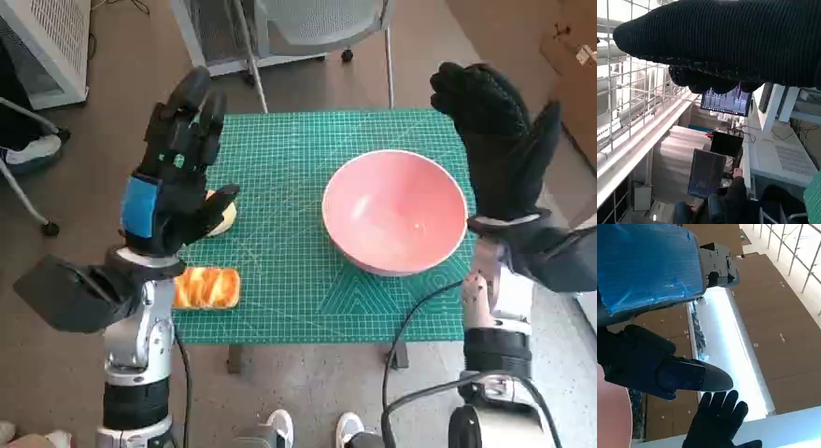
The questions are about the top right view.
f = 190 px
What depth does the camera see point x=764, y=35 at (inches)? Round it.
2 inches
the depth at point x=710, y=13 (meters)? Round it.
0.06 meters
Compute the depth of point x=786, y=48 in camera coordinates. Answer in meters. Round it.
0.06 meters
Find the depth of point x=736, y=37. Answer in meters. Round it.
0.06 meters
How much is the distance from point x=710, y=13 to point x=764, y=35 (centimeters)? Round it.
2 centimeters
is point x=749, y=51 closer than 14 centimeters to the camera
yep
